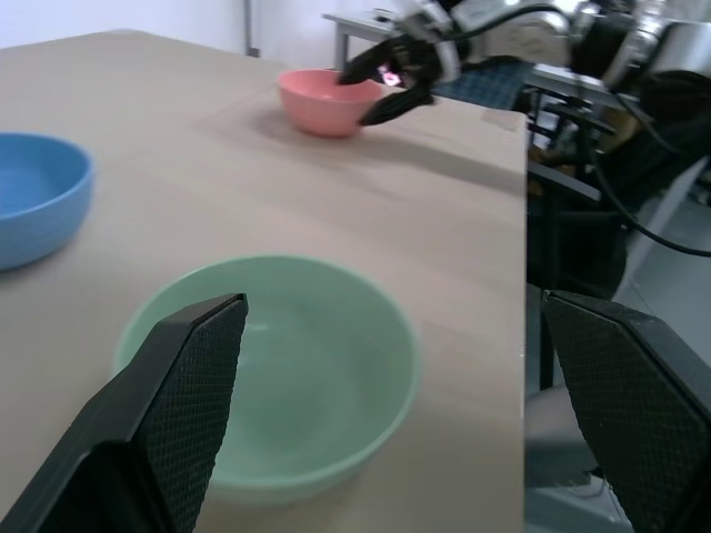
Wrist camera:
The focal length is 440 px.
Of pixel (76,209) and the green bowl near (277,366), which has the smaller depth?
The green bowl near (277,366).
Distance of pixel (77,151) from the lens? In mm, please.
Around 327 mm.
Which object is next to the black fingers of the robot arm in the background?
A pink bowl is next to the black fingers of that robot arm.
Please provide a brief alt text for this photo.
Robot grippers work at a beige table holding several colourful bowls.
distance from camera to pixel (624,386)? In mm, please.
Around 73 mm.
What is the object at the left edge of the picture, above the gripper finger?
It is a blue bowl.
